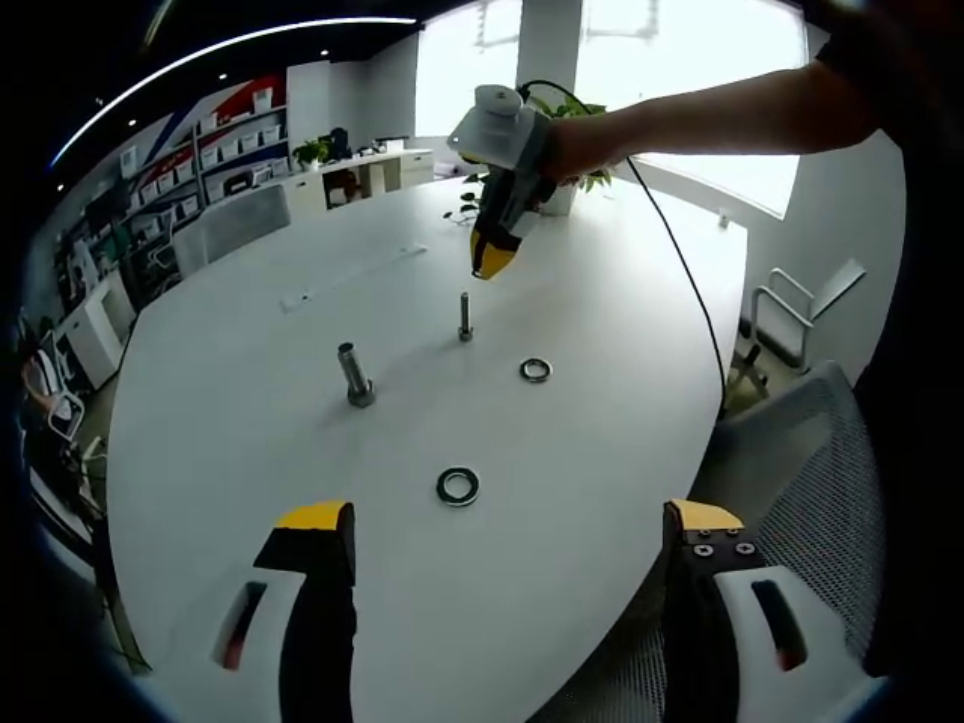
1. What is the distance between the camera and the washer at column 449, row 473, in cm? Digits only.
25.4
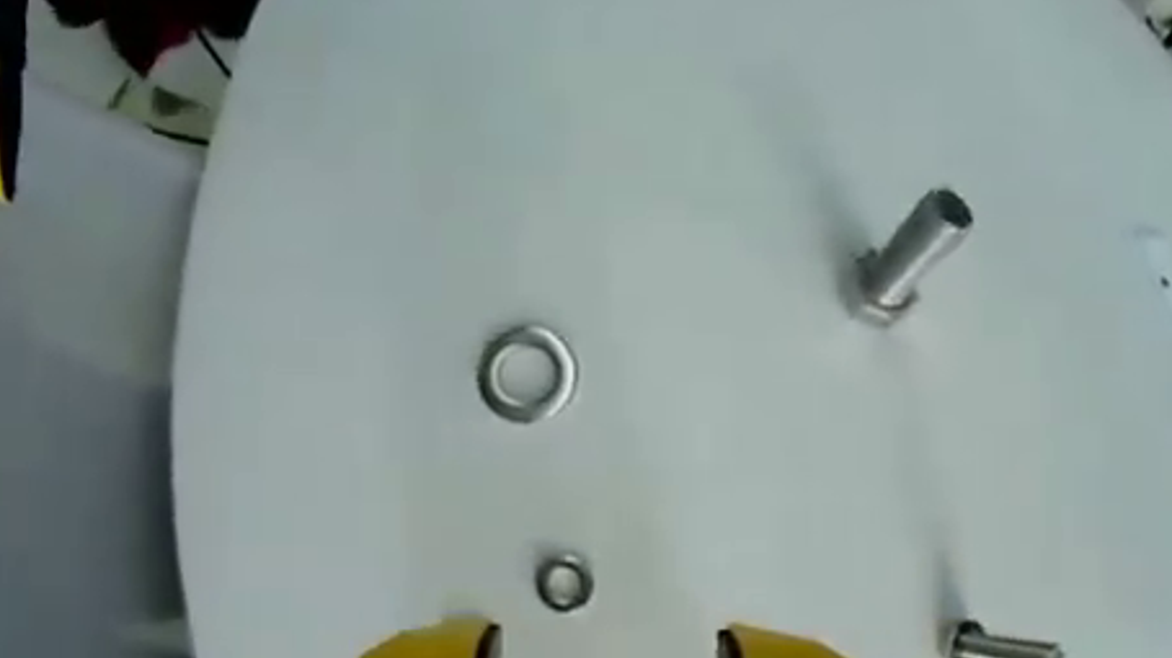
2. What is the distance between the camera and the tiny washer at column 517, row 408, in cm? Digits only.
19.0
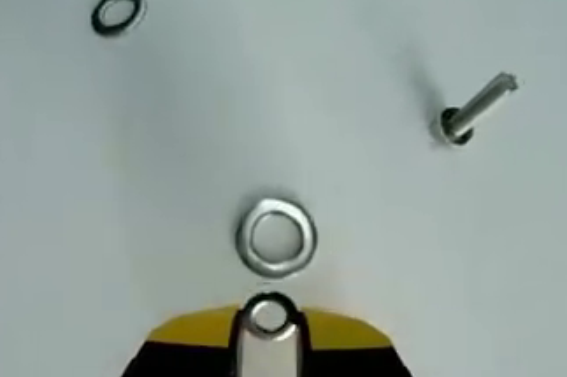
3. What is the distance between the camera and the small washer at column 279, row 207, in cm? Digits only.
16.4
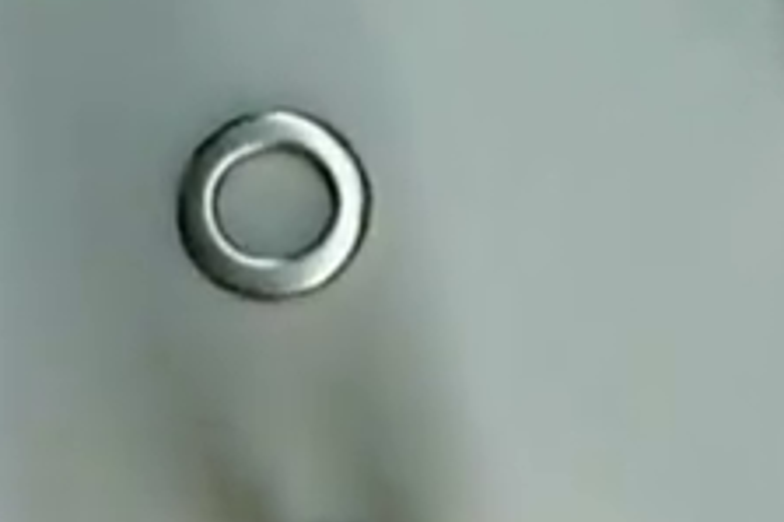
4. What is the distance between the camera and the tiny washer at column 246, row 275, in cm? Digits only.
13.0
